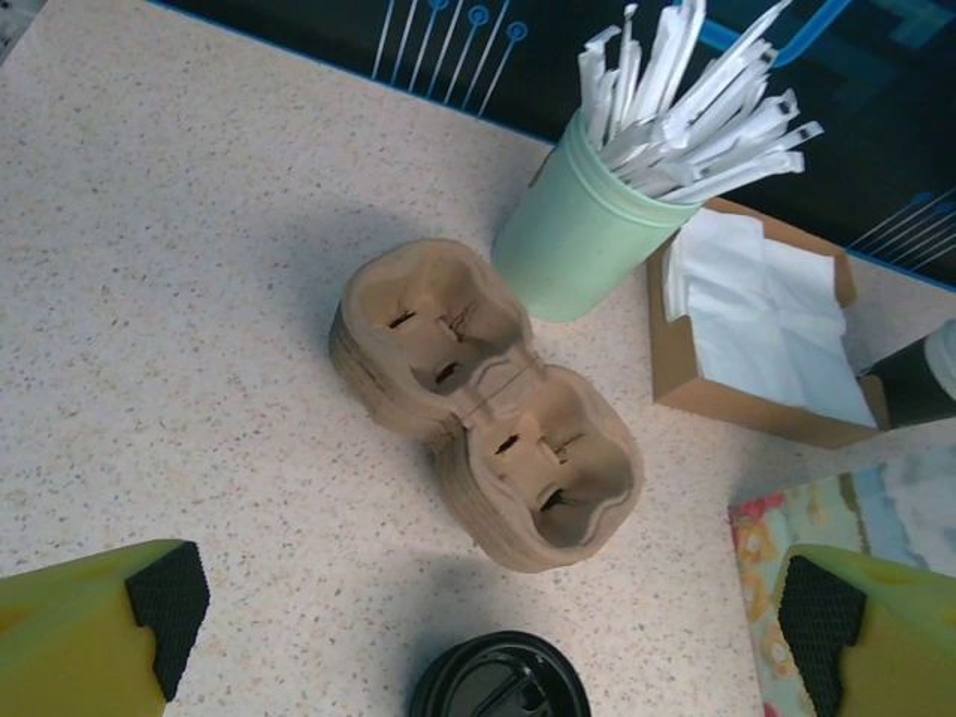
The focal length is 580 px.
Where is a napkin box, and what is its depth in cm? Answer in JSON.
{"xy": [762, 321], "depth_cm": 52.4}
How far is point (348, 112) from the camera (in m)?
0.519
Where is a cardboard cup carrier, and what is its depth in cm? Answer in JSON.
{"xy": [486, 404], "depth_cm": 33.9}
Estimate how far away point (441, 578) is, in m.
0.378
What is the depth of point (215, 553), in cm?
33.9
